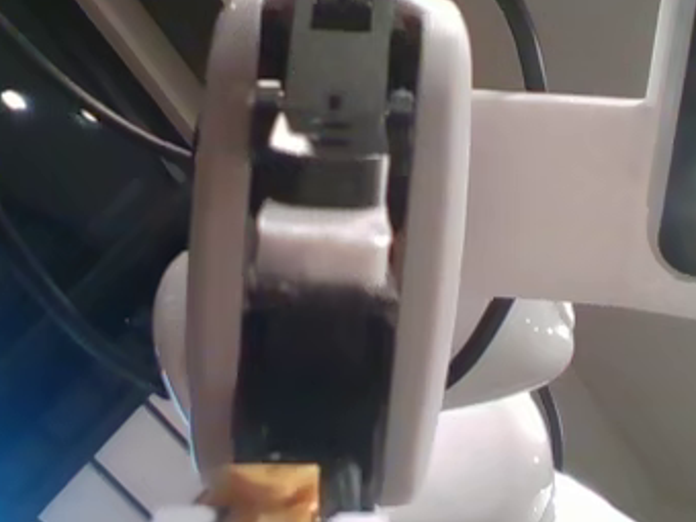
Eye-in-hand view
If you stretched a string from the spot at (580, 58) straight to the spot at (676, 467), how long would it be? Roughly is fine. The Euclidean distance from the spot at (580, 58) to the spot at (676, 467) measures 1.3 m.
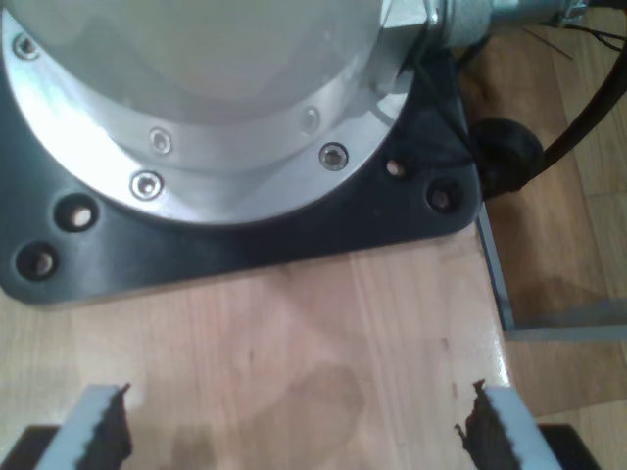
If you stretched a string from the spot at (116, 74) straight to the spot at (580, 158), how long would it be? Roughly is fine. The Euclidean distance from the spot at (116, 74) to the spot at (580, 158) measures 1.1 m.
